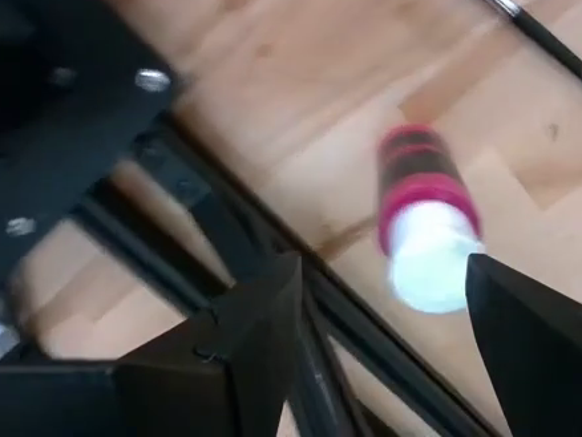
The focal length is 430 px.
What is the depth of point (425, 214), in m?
0.13
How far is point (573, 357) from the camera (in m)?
0.06
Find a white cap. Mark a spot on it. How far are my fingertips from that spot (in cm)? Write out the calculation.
Where the fingertips would meet: at (381, 277), depth ≈ 11.0 cm
White cap: at (423, 218), depth ≈ 12.6 cm
Forward = object depth - fingertip depth = 12.6 - 11.0 = 1.6 cm
Right of the fingertips ≈ 1.4 cm
Down from the fingertips ≈ -1.4 cm
Distance = √(forward² + right² + down²) = √(1.6² + 1.4² + (-1.4)²) = 2.5 cm
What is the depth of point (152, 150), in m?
0.19
